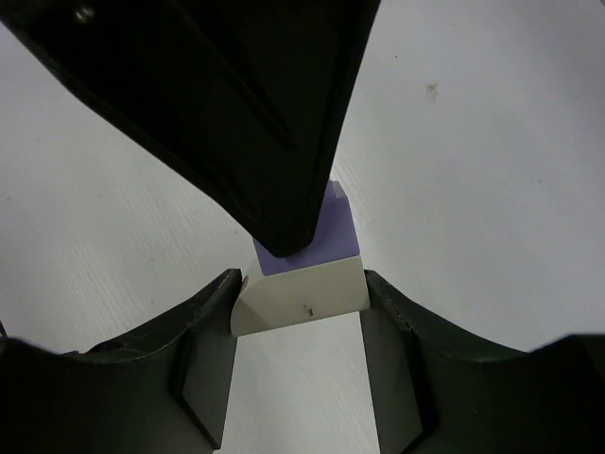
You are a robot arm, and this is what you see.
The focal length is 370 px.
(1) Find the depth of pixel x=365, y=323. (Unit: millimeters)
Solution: 133 millimeters
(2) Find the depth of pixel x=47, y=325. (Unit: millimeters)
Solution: 290 millimeters
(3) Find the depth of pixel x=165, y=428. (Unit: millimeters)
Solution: 71 millimeters
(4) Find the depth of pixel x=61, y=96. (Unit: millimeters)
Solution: 334 millimeters
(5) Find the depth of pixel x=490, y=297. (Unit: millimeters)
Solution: 333 millimeters
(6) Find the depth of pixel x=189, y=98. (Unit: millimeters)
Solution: 73 millimeters
